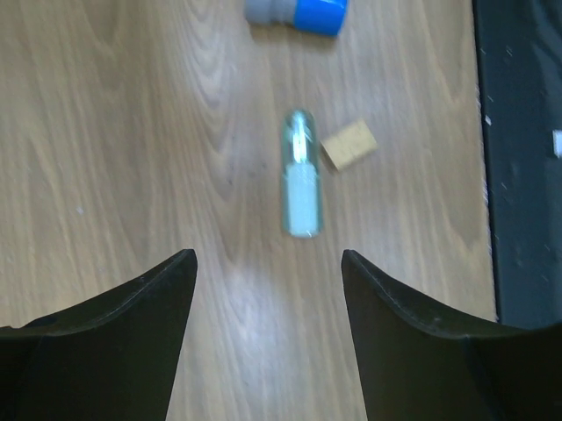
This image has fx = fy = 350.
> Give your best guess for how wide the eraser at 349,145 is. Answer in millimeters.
Probably around 23 millimeters.
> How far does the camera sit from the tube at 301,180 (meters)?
Roughly 0.231 meters from the viewpoint.
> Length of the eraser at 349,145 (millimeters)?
close to 34 millimeters
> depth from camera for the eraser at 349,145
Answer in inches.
That's 9.2 inches.
